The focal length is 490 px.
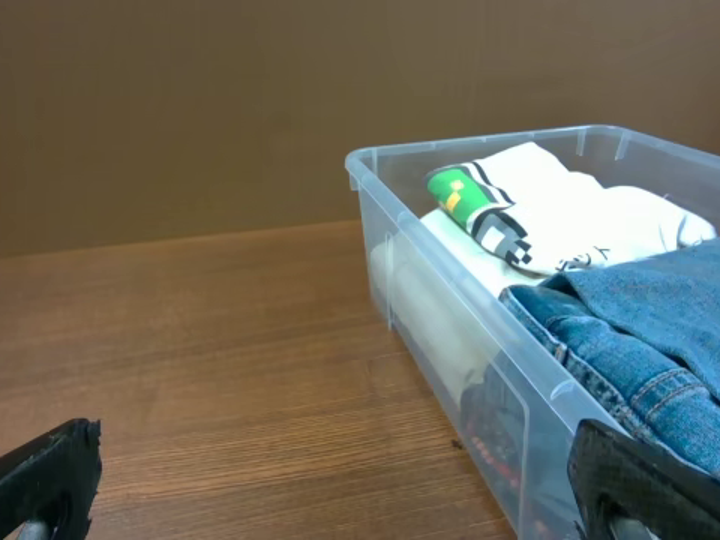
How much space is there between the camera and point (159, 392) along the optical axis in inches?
14.18

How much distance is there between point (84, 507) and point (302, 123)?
1.689ft

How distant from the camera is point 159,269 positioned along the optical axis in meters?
0.530

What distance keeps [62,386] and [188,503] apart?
0.542 feet

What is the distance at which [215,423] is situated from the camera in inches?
13.02

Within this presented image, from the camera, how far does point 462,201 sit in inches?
15.14

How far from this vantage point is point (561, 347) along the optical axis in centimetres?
21.8

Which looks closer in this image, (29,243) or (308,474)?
(308,474)

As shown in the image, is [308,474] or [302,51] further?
[302,51]

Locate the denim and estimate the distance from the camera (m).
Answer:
(713, 330), 0.222 m

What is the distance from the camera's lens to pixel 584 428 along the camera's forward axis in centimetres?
9.2

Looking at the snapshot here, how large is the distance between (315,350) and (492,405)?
187mm

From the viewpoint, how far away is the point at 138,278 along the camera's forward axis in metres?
0.511

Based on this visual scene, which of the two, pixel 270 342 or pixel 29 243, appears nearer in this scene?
pixel 270 342

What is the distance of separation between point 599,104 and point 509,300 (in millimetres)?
485

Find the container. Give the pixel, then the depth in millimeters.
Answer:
[488, 392], 243 millimeters

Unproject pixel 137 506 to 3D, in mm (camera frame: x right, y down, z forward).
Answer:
(-130, 138, 276)

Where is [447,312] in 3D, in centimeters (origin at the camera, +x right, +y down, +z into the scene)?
(4.9, 2.4, 27.5)

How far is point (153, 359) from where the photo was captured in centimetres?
39.4
